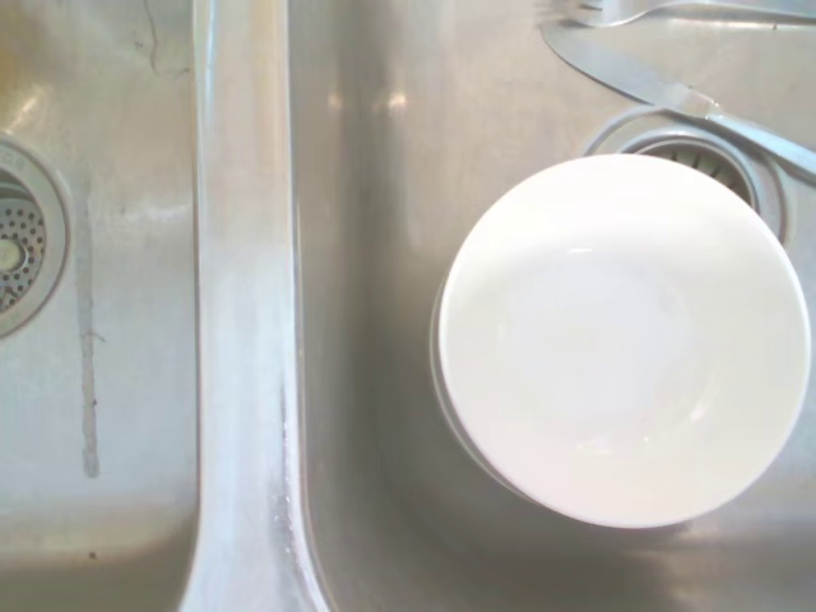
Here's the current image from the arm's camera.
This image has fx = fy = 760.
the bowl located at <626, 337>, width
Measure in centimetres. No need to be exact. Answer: It's about 15 cm across.
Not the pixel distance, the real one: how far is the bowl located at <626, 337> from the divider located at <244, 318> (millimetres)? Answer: ~175 mm
